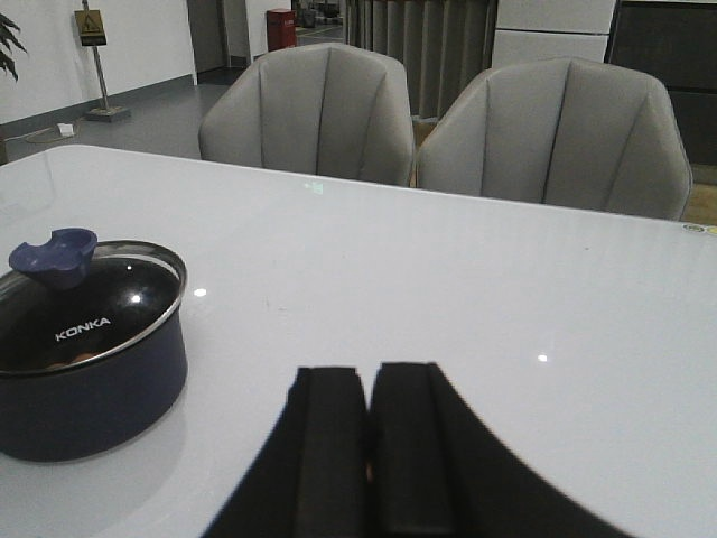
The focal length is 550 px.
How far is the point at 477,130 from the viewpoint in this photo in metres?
1.08

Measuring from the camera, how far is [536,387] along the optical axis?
0.48 metres

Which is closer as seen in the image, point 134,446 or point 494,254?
point 134,446

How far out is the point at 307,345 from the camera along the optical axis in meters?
0.53

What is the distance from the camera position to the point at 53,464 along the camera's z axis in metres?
0.41

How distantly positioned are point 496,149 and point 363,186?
335 millimetres

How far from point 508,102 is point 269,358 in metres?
0.78

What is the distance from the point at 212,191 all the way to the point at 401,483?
0.85 metres

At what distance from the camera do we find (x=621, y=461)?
1.352 ft

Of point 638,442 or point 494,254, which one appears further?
point 494,254

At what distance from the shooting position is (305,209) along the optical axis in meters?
0.83

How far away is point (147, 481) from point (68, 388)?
0.285 feet

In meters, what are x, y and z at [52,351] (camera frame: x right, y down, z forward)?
(-0.206, 0.065, 0.378)

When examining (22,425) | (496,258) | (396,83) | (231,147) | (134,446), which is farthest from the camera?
(231,147)

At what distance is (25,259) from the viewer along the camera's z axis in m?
0.41

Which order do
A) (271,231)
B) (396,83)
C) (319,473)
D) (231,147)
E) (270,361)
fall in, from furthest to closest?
1. (231,147)
2. (396,83)
3. (271,231)
4. (270,361)
5. (319,473)

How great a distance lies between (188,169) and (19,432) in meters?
0.66

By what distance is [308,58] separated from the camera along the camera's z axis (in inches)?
47.53

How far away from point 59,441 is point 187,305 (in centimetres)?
21.7

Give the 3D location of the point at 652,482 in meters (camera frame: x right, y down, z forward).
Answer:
(0.211, 0.161, 0.395)

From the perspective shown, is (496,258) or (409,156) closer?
(496,258)

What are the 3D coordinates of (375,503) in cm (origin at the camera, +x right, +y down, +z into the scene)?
(0.3, 3.6, 8.1)

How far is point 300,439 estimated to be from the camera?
3.51 inches
